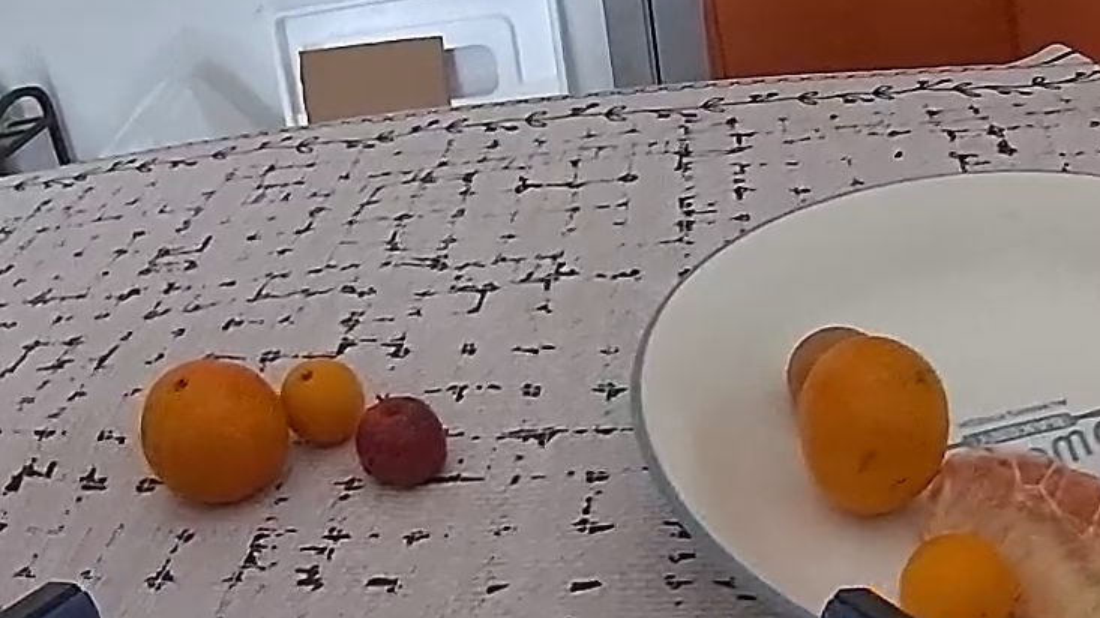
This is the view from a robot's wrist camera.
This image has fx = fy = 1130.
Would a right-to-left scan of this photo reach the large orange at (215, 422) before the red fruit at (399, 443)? No.
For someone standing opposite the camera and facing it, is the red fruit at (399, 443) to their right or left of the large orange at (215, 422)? Left.
